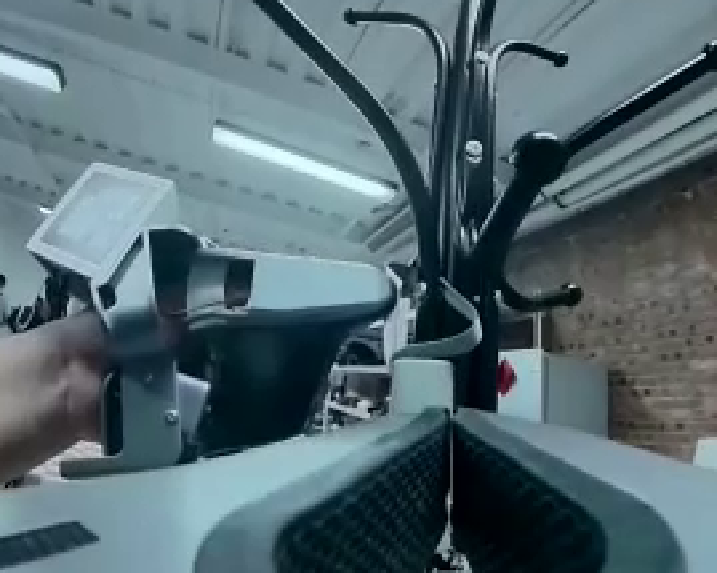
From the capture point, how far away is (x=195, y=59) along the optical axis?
209.1 cm

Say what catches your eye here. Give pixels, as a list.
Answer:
- handle [422, 387]

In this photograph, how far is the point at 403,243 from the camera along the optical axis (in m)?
3.858

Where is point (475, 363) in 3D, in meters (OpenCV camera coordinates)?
(0.068, 0.047, 0.233)

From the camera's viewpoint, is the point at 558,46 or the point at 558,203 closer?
the point at 558,46

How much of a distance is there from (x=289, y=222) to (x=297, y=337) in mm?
4176

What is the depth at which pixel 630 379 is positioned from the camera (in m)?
1.951

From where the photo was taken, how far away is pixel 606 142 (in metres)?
2.204

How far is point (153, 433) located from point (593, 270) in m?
2.681

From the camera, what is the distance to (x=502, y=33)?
5.236 feet

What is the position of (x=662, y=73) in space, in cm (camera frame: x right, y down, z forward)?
(158.2, -109.1, 152.9)

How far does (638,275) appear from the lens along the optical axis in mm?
1985

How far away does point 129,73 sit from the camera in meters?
2.465

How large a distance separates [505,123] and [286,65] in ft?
4.637

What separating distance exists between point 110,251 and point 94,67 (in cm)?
328.3

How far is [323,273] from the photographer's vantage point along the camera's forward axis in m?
0.219

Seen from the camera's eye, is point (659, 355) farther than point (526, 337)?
No

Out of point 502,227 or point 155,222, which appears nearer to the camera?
point 502,227
